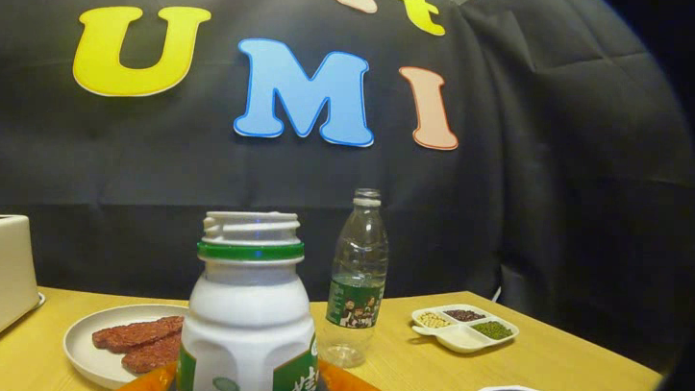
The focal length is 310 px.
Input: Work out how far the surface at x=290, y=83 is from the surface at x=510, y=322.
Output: Approx. 74.0 cm
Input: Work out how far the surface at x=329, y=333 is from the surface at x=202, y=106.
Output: Approx. 55.9 cm
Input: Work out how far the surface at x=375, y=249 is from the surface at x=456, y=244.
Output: Approx. 65.8 cm
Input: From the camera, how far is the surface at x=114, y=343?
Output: Approx. 21.0 cm
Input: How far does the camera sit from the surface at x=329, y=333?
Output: Approx. 33.3 cm
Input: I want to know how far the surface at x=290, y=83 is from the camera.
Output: Approx. 69.7 cm
